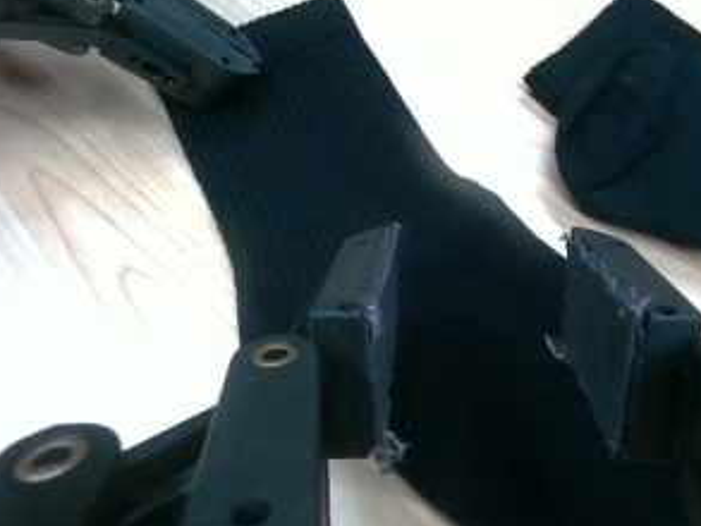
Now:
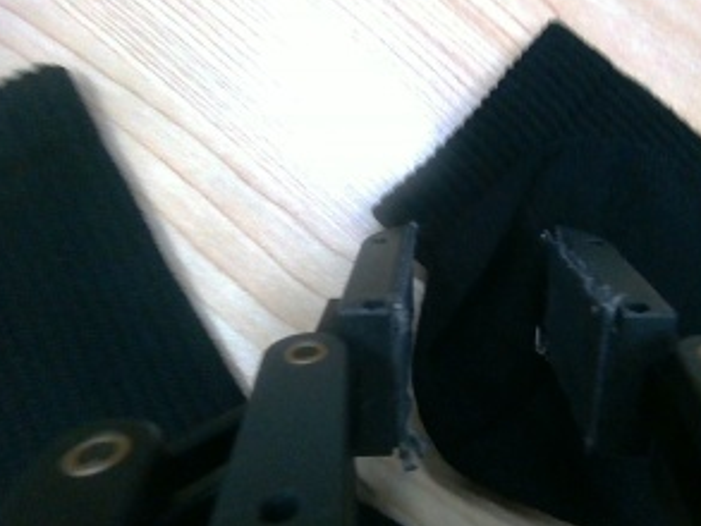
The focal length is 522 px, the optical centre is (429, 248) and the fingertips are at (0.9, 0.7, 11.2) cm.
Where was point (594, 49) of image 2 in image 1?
[659, 3]
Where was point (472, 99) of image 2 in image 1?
[580, 28]
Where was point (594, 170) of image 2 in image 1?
[663, 66]
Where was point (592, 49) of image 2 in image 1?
[657, 2]
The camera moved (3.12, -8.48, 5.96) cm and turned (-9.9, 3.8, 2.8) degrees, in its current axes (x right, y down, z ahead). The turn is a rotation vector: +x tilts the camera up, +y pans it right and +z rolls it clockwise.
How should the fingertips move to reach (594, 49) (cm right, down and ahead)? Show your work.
Same point in image 1: (659, 3)
Lens distortion: small
Corrected for the turn = (659, 3) rotated by (9.9, -3.8, -2.8) degrees = (625, -121)
Disparity in y = -121 - 49 = -170 px
Pixels from centre = -121 - 248 = -369 px
Depth = (focal length * move down - pixels from centre * move ahead) / disparity = (522 * (-8.48) - (-369) * 5.96) / (-170) = (-4426.56 - (-2199.24)) / (-170) = -2227.32 / (-170) = 13.1 cm
Right of the camera = (x - centre x) * depth / focal length = (594 - 429) * 13.1 / 522 = 4.1 cm
Down from the camera = (y - centre y) * depth / focal length = (49 - 248) * 13.1 / 522 = -5.0 cm
From the fingertips = (right, down, depth) - fingertips = (4.1, -5.0, 13.1) - (0.9, 0.7, 11.2) = (3.2, -5.7, 1.9) cm
Between the fingers? no
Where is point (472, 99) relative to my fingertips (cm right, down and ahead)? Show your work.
Same point in image 1: (580, 28)
Lens distortion: small
Corrected for the turn = (580, 28) rotated by (9.9, -3.8, -2.8) degrees = (542, -90)
Disparity in y = -90 - 99 = -189 px
Pixels from centre = -90 - 248 = -338 px
Depth = (focal length * move down - pixels from centre * move ahead) / disparity = (522 * (-8.48) - (-338) * 5.96) / (-189) = (-4426.56 - (-2014.48)) / (-189) = -2412.08 / (-189) = 12.8 cm
Right of the camera = (x - centre x) * depth / focal length = (472 - 429) * 12.8 / 522 = 1.1 cm
Down from the camera = (y - centre y) * depth / focal length = (99 - 248) * 12.8 / 522 = -3.7 cm
From the fingertips = (right, down, depth) - fingertips = (1.1, -3.7, 12.8) - (0.9, 0.7, 11.2) = (0.2, -4.4, 1.6) cm
Between the fingers? no
